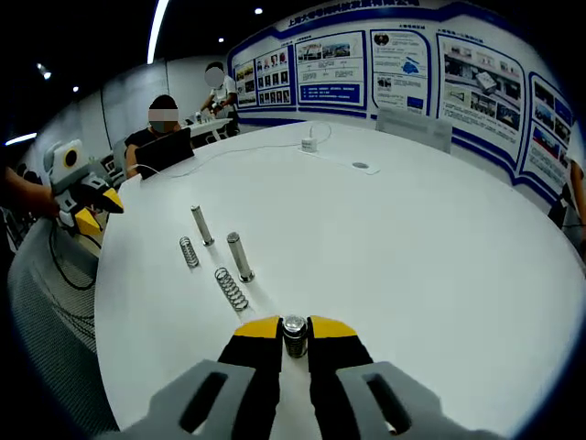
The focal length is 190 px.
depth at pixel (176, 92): 115.2 inches
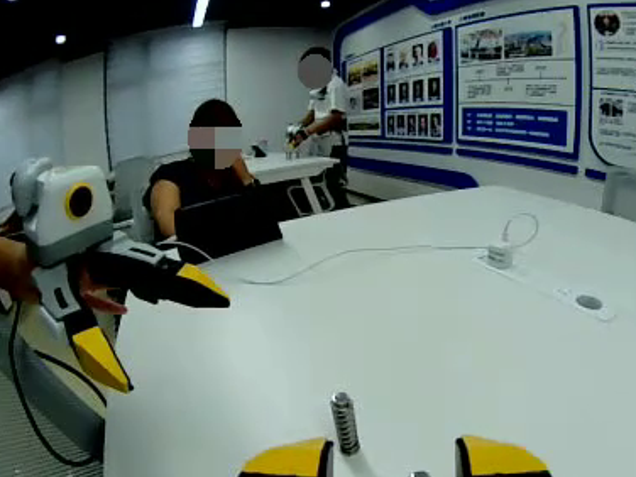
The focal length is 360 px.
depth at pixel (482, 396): 10.6 inches
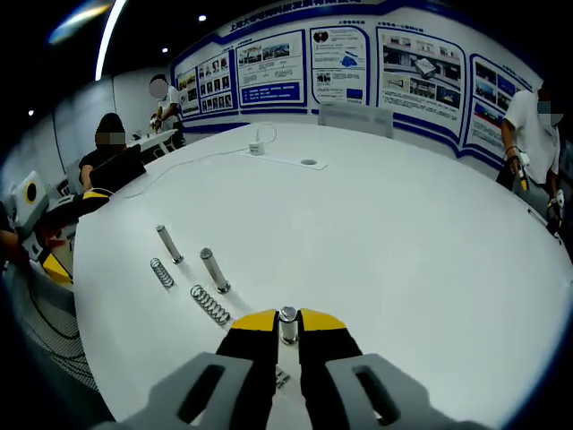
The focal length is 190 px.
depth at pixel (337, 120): 36.3 inches
